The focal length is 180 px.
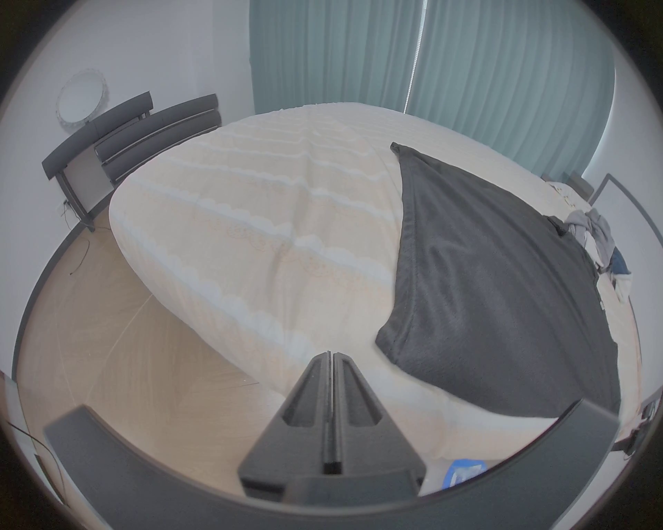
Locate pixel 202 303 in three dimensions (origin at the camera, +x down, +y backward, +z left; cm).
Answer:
(3.0, -12.3, 10.2)

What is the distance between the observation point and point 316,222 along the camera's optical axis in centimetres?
16.7

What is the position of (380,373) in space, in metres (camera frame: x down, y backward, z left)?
(0.068, -0.100, -0.031)

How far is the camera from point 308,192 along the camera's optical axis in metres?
0.194

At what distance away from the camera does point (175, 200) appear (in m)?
0.180

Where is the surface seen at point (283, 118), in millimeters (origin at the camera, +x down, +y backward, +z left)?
(-449, -444, 143)

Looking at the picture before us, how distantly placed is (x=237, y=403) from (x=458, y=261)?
57.0 centimetres

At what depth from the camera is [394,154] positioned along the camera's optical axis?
0.300m

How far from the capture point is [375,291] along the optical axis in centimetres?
13.0

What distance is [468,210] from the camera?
20.3 centimetres

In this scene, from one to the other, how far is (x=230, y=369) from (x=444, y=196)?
2.055ft

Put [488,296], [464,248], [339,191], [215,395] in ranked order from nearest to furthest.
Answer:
[488,296]
[464,248]
[339,191]
[215,395]

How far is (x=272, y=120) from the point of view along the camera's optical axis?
426 millimetres

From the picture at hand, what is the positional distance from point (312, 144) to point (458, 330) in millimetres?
355

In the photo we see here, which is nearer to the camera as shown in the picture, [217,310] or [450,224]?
[217,310]

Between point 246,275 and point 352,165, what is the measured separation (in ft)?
0.721

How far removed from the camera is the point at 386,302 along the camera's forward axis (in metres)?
0.125

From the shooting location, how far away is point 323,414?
0.173 ft

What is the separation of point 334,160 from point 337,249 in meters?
0.182

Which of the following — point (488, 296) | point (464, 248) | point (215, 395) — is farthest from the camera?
point (215, 395)

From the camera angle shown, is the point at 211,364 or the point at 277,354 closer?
the point at 277,354

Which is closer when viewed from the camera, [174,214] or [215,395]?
[174,214]

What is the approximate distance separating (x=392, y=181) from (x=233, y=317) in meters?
0.246
